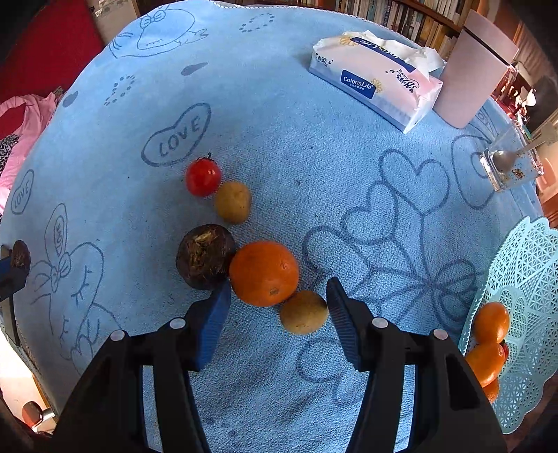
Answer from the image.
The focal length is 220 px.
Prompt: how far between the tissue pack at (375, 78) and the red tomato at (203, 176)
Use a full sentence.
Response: In the real scene, the tissue pack at (375, 78) and the red tomato at (203, 176) are separated by 16.7 cm, point to point.

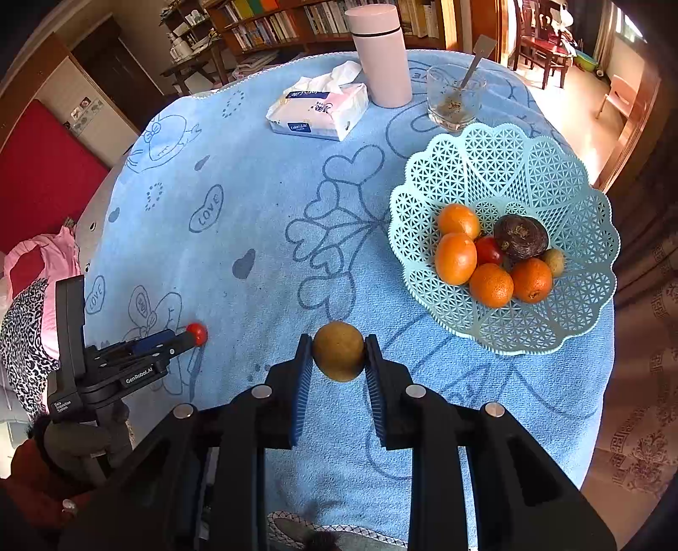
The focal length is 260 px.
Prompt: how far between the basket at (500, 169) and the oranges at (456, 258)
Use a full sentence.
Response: In the real scene, the basket at (500, 169) and the oranges at (456, 258) are separated by 12.6 cm, point to point.

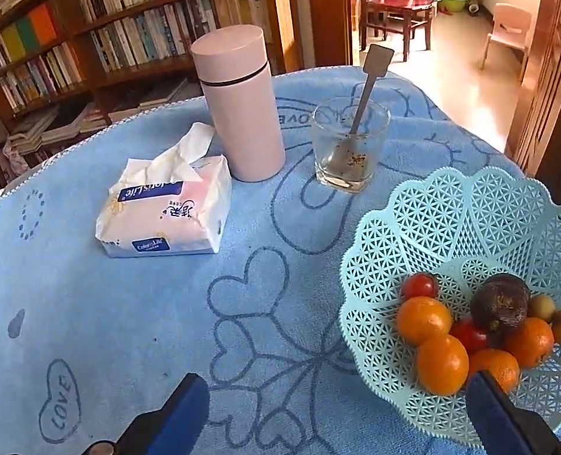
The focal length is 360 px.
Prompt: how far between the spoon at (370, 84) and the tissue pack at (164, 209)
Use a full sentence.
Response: In the real scene, the spoon at (370, 84) and the tissue pack at (164, 209) are separated by 22.4 cm, point to point.

